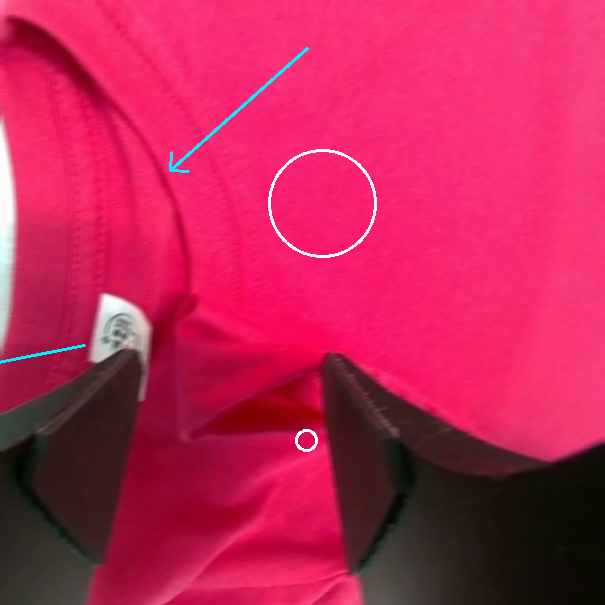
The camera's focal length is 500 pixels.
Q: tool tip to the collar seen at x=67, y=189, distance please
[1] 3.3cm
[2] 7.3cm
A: 2
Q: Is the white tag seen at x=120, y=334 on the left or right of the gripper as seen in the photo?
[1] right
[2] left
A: 2
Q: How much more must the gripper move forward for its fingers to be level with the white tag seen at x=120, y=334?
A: 1.8cm
